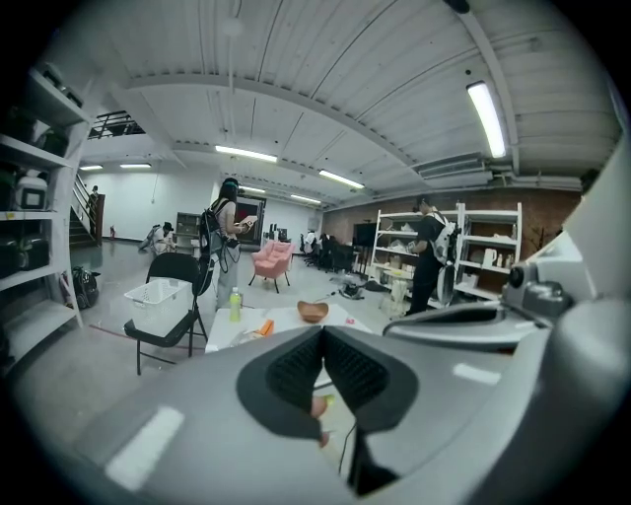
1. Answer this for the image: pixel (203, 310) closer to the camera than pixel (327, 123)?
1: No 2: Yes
2: Yes
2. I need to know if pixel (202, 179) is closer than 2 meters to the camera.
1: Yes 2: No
2: No
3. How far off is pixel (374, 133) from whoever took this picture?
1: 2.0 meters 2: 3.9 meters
1: 2.0 meters
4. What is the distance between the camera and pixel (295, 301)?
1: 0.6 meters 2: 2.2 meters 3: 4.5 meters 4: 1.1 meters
2: 2.2 meters
